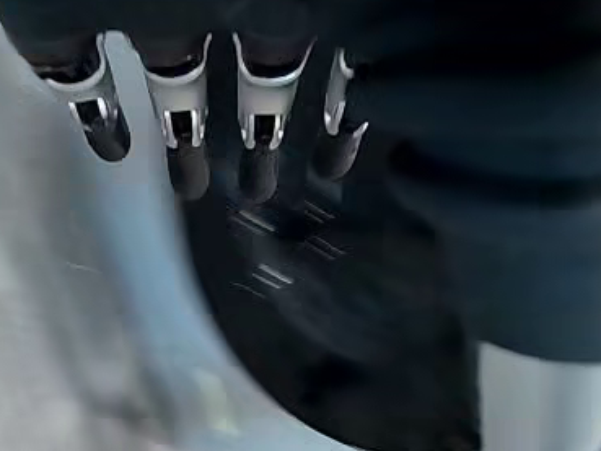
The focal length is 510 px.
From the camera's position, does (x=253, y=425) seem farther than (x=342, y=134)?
Yes

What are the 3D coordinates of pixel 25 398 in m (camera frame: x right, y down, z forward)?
(-0.336, 0.207, 0.561)

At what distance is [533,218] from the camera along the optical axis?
0.223ft

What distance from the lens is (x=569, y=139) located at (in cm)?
6.3

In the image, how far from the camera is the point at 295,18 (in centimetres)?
7.8

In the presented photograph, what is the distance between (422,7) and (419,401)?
43.7 centimetres

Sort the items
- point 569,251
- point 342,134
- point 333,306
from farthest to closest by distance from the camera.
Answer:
point 333,306, point 342,134, point 569,251

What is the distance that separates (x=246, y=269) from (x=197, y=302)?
0.075 meters

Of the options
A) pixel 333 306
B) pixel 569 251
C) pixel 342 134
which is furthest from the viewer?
pixel 333 306

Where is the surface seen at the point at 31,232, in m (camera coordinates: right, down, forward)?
(-0.340, 0.005, 0.615)

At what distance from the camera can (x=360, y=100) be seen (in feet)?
0.255

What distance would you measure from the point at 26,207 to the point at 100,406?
27.7 centimetres

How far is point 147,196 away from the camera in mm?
556

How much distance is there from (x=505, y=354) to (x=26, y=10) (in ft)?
0.299

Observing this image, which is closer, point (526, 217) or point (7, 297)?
point (526, 217)

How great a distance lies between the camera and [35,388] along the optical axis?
0.572 metres

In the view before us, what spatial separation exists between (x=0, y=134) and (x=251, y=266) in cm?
36.4

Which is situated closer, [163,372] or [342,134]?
[342,134]

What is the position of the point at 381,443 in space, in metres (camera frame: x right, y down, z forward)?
(0.077, 0.204, 0.464)

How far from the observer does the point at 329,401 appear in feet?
1.620

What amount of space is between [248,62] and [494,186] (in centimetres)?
7.1

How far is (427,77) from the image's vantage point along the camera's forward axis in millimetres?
67

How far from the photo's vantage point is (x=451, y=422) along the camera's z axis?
433 mm
